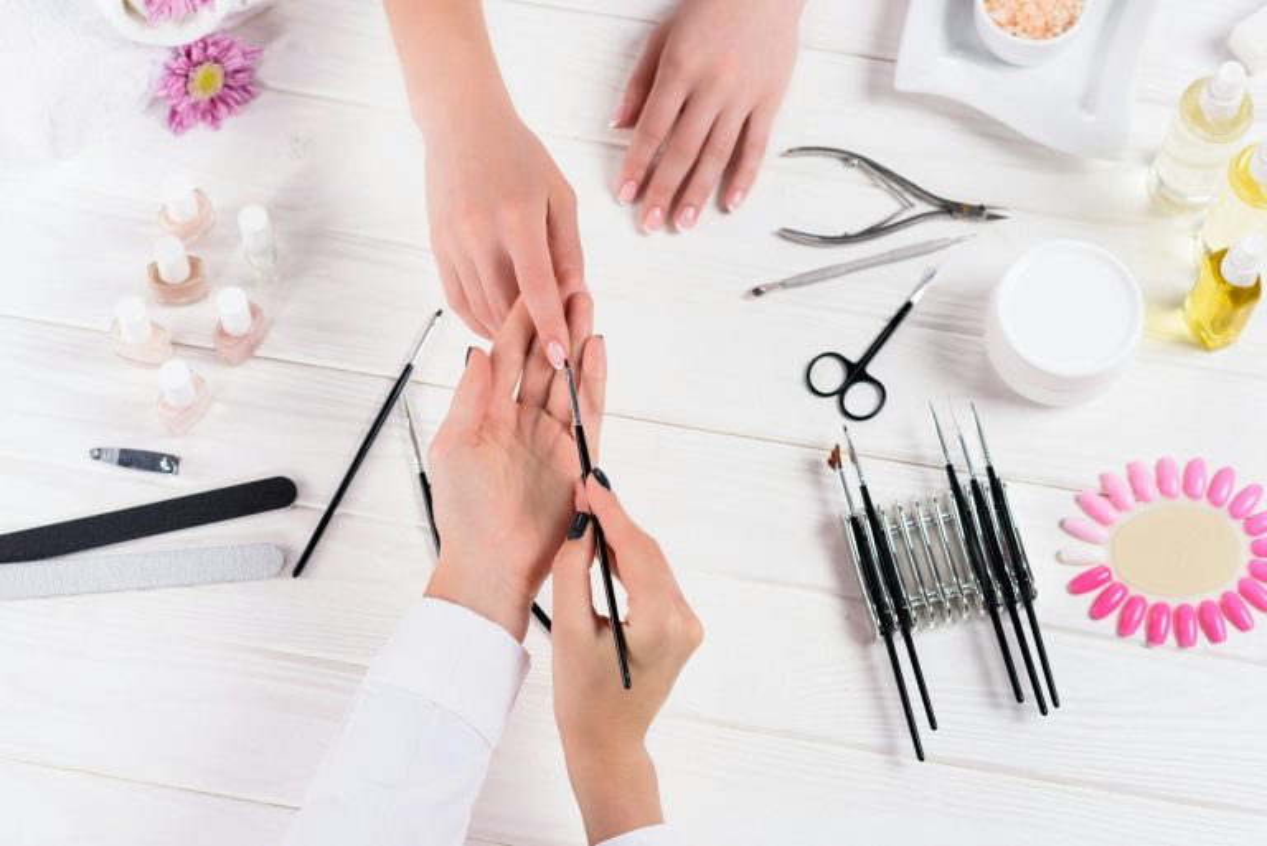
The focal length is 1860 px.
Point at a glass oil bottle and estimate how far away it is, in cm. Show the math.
Pixel: (1201, 141)
Opposite edges: (1167, 210), (1239, 65)
Span in pixels = √((1239 - 1167)² + (210 - 65)²) = 162 px
Physical span ≈ 8.8 cm
Distance = focal length × physical span / span in pixels = 1860 × 8.8 / 162 = 101.0 cm
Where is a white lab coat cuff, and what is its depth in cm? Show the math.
Pixel: (454, 663)
Opposite edges: (393, 634), (517, 695)
Span in pixels = √((517 - 393)² + (695 - 634)²) = 138 px
Physical span ≈ 6.7 cm
Distance = focal length × physical span / span in pixels = 1860 × 6.7 / 138 = 90.3 cm
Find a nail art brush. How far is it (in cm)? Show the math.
Pixel: (599, 533)
Opposite edges: (566, 361), (626, 688)
Span in pixels = √((626 - 566)² + (688 - 361)²) = 332 px
Physical span ≈ 15.6 cm
Distance = focal length × physical span / span in pixels = 1860 × 15.6 / 332 = 87.4 cm
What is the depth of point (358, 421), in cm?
99.8
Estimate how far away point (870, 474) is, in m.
0.99
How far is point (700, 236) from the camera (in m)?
1.03
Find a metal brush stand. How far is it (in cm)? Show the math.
Pixel: (931, 563)
Opposite edges: (883, 508), (979, 615)
Span in pixels = √((979 - 883)² + (615 - 508)²) = 144 px
Physical span ≈ 7.4 cm
Distance = focal length × physical span / span in pixels = 1860 × 7.4 / 144 = 95.6 cm
